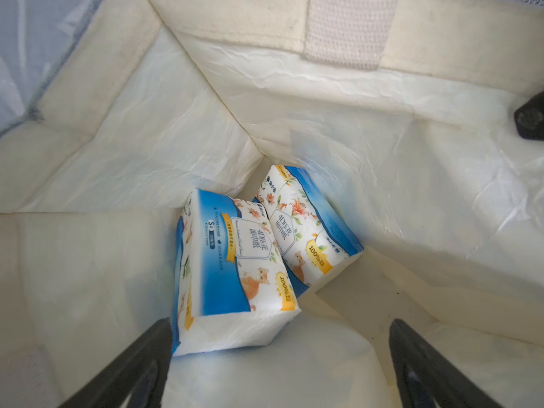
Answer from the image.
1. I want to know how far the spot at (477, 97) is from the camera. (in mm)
~107 millimeters.
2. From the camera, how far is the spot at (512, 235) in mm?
~124 millimeters.
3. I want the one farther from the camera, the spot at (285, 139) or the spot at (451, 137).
The spot at (285, 139).
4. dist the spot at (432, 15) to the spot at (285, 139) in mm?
~162 millimeters.
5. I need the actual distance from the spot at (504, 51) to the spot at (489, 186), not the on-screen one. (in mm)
~66 millimeters.
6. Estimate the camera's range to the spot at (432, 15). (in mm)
~95 millimeters.
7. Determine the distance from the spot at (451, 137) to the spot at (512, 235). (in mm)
~63 millimeters.
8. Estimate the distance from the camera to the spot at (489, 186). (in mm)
~125 millimeters.
